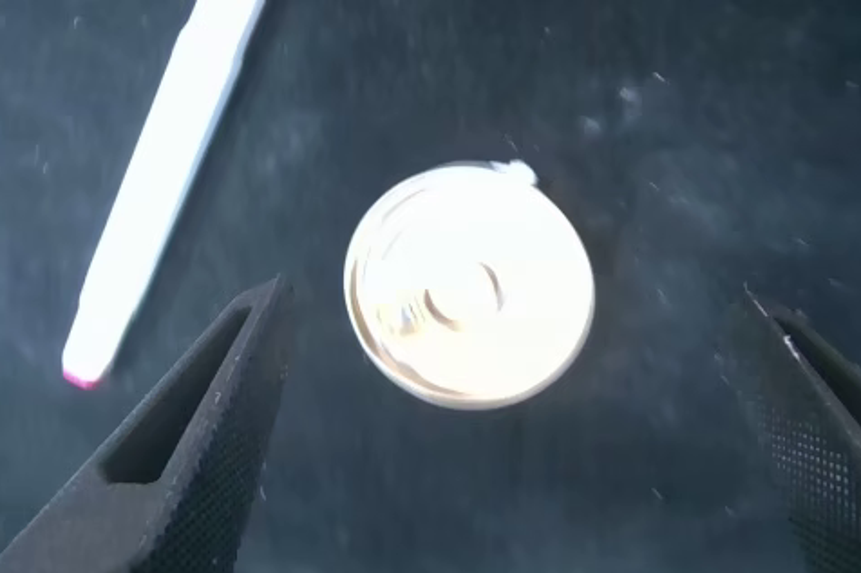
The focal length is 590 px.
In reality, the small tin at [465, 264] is 66 millimetres wide.
